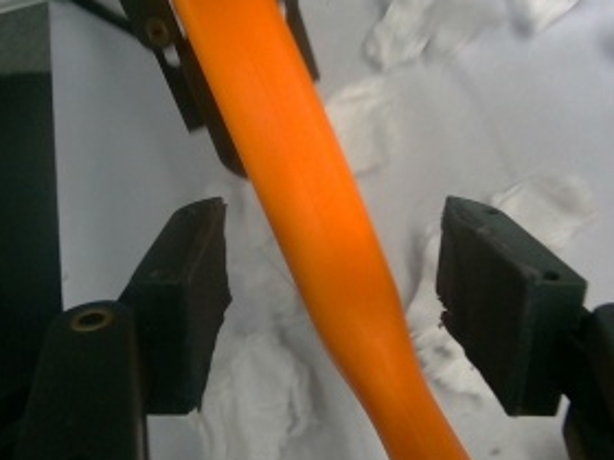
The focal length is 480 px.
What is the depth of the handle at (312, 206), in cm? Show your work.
Actual size ~ 1.7 cm
Opposite edges: (271, 225), (355, 188)
Size in the image = sqrt((355 - 271)**2 + (225 - 188)**2) = 92 px
Depth = focal length * actual size / size in the image = 480 * 1.7 / 92 = 8.9 cm
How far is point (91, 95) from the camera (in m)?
0.239
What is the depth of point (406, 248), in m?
0.197
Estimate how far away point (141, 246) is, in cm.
20.8
